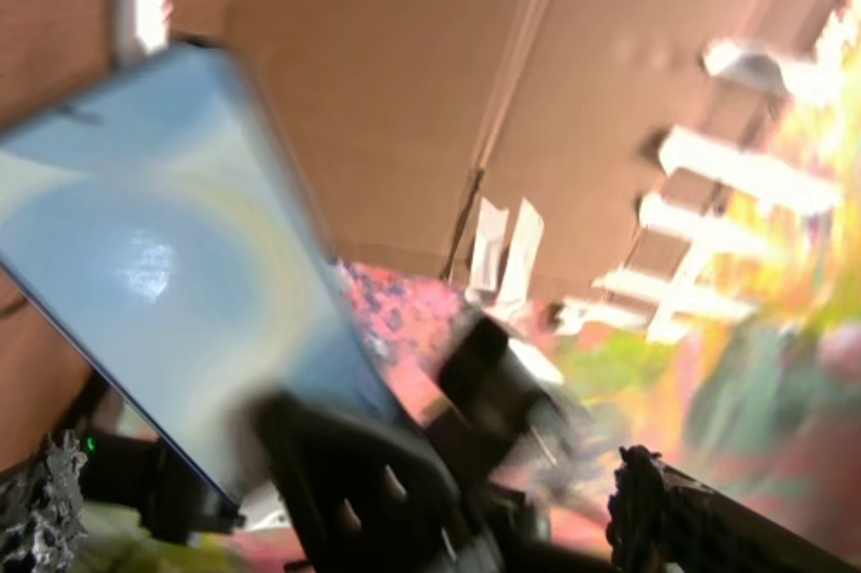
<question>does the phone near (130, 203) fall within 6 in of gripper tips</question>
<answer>yes</answer>
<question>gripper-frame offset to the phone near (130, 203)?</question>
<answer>left 2.4 in / up 0.9 in / forward 3.0 in</answer>
